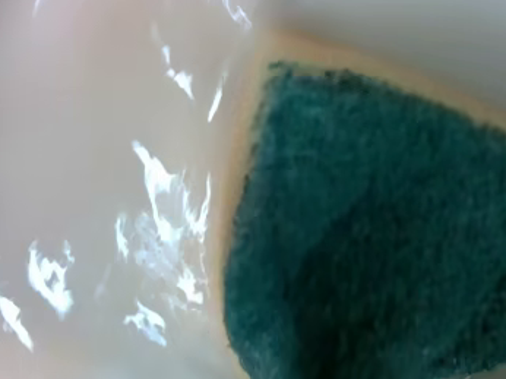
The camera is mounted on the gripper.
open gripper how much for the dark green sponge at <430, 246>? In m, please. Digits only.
0.059
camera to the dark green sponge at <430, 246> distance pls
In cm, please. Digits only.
8.2
